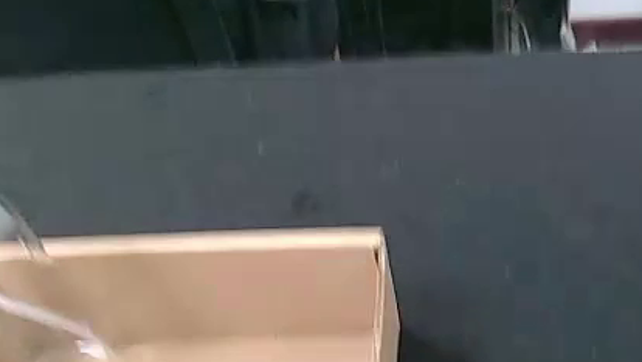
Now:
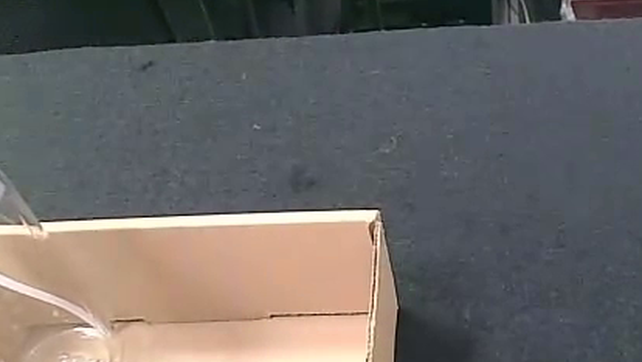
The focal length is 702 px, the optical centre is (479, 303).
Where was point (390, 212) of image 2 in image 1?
[392, 230]
